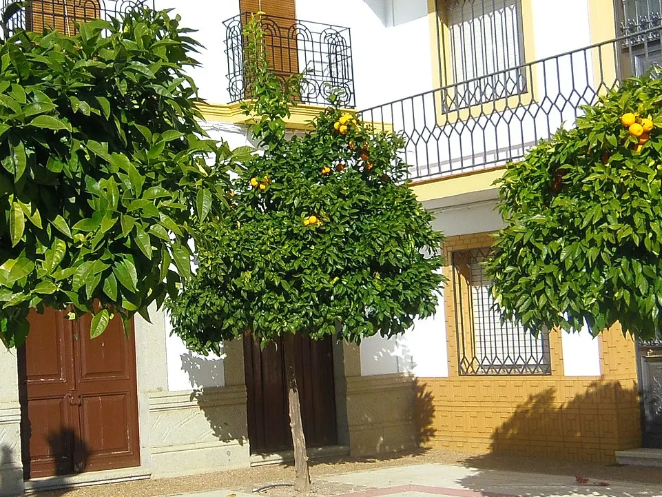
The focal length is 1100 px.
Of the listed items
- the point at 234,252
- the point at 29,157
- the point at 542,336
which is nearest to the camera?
the point at 29,157

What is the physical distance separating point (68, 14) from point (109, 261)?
10102 mm

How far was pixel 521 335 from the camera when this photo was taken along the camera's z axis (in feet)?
45.0

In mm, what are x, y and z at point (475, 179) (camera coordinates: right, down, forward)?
(1629, -780, 12704)

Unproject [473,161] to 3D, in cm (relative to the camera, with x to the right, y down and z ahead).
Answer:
(173, -106, 1371)

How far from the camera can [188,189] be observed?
3384 millimetres

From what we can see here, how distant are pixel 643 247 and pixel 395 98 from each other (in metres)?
8.45

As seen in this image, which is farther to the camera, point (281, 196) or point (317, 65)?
point (317, 65)

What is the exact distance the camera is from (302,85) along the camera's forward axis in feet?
46.7

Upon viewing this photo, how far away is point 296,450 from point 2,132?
862cm

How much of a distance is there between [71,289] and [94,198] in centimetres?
31

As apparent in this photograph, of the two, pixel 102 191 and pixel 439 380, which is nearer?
pixel 102 191

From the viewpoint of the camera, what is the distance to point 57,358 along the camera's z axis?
12.2 metres

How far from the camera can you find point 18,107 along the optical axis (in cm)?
288

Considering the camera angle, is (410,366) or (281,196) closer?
(281,196)

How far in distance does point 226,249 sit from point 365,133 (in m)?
1.90

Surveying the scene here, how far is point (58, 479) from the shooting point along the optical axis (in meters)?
11.9

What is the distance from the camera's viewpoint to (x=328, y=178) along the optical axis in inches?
418

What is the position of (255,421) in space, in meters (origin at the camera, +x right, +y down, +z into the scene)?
(-0.94, 2.17, 13.74)

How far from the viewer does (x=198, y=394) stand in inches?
501

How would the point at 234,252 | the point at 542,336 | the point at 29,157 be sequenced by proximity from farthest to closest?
the point at 542,336
the point at 234,252
the point at 29,157

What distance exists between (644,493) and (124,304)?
27.2 ft

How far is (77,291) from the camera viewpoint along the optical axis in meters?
2.93
